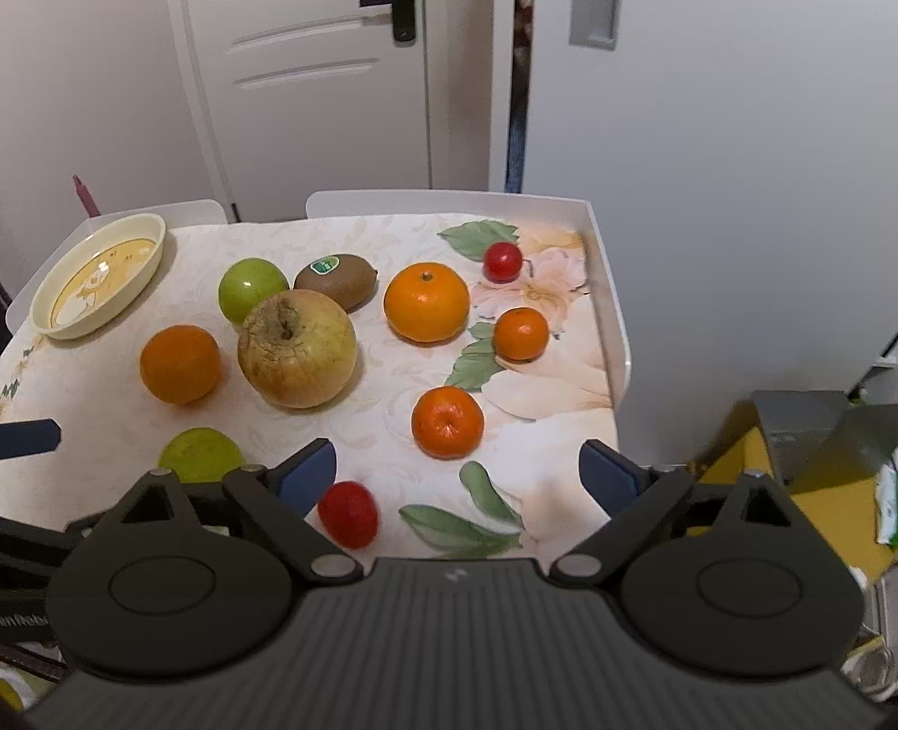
**Can you tell whether the small orange is broader than 2 centimeters? (Y/N)**
Y

**Depth estimate for the small orange, please. [centimeters] No need to be exact.**
22 centimeters

**Compute the depth of the red cherry tomato in camera coordinates. [centimeters] No need to be exact.**
32 centimeters

**what is distance of the red fruit to the camera
[centimeters] No need to be exact.**
19 centimeters

**need width of the red cherry tomato
[centimeters] No need to be exact.**
3 centimeters

